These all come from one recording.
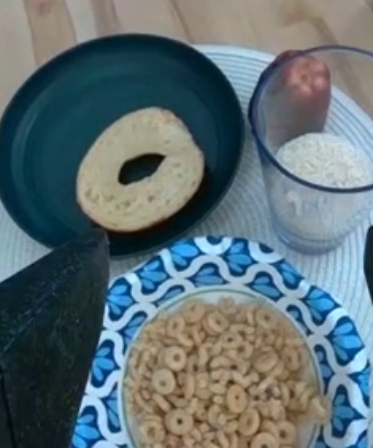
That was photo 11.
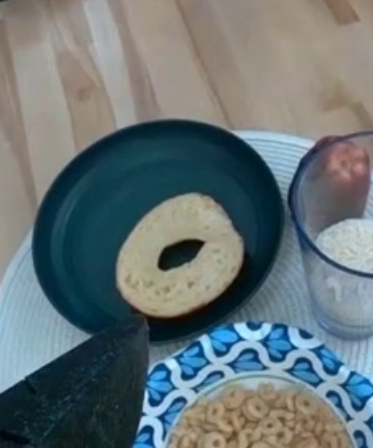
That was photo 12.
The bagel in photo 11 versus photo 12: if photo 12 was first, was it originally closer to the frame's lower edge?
Yes
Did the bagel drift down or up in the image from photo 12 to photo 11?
Up
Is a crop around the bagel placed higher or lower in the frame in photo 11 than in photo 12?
Higher
